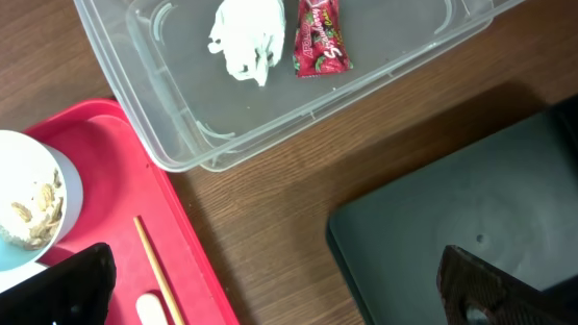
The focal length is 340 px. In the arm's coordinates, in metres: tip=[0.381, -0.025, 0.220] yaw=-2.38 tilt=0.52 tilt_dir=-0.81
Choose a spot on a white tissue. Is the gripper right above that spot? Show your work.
White tissue: pixel (250, 19)
Spot straight below the gripper: (277, 194)
Gap right in the image ≈ -0.024 m
Gap up in the image ≈ 0.157 m
Image right, in the arm's axes = (cos(yaw), sin(yaw)) = (cos(-2.38), sin(-2.38)) = (-0.724, -0.690)
Image up, in the arm's axes = (-sin(yaw), cos(yaw)) = (0.690, -0.724)
Move = gap right × image right + gap up × image up = -0.024 × (-0.724, -0.690) + 0.157 × (0.690, -0.724) = (0.126, -0.097) m
Target = tip + move = (0.381, -0.025) + (0.126, -0.097) = (0.507, -0.122) m
Distance to move = √(0.126² + (-0.097)²) = 0.159 m
Lined up (within 0.02 m)? 0.159 ≥ 0.02, so no
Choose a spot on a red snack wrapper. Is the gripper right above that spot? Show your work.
Red snack wrapper: pixel (319, 53)
Spot straight below the gripper: (277, 194)
Gap right in the image ≈ 0.039 m
Gap up in the image ≈ 0.130 m
Image right, in the arm's axes = (cos(yaw), sin(yaw)) = (cos(-2.38), sin(-2.38)) = (-0.724, -0.690)
Image up, in the arm's axes = (-sin(yaw), cos(yaw)) = (0.690, -0.724)
Move = gap right × image right + gap up × image up = 0.039 × (-0.724, -0.690) + 0.130 × (0.690, -0.724) = (0.061, -0.121) m
Target = tip + move = (0.381, -0.025) + (0.061, -0.121) = (0.442, -0.146) m
Distance to move = √(0.061² + (-0.121)²) = 0.136 m
Lined up (within 0.02 m)? 0.136 ≥ 0.02, so no
